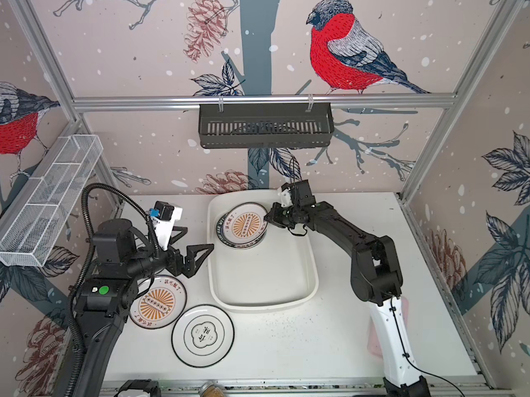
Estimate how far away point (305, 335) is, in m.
0.881
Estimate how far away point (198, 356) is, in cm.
84.2
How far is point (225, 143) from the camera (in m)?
0.931
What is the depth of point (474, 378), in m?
0.821
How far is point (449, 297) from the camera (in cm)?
100.2
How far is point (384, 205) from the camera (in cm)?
121.0
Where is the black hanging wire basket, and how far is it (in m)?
(232, 127), 1.080 m
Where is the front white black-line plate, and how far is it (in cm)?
(203, 335), 87.1 cm
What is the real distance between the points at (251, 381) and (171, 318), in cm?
29.1
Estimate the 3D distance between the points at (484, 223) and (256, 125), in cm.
75.2
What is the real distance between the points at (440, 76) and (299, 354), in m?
0.919
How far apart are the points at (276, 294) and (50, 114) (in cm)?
86.3
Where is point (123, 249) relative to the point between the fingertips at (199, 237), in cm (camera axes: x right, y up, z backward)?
-10.9, -1.5, 16.0
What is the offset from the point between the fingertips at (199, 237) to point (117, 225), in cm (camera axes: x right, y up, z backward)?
-12.2, 2.8, 15.7
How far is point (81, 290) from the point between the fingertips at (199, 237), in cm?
27.0
